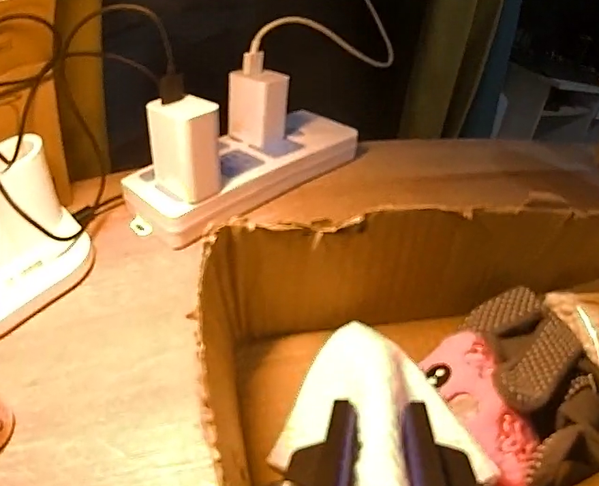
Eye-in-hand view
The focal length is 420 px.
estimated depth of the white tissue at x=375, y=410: 0.114 m
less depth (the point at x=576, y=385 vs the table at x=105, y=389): The point at x=576, y=385
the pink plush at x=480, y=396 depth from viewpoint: 0.138 m
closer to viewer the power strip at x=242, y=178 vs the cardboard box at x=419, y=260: The cardboard box
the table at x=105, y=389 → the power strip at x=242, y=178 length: 0.162 m
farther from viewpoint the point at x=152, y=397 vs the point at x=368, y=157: The point at x=368, y=157
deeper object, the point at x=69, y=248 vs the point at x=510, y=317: The point at x=69, y=248
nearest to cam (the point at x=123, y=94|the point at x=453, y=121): The point at x=123, y=94
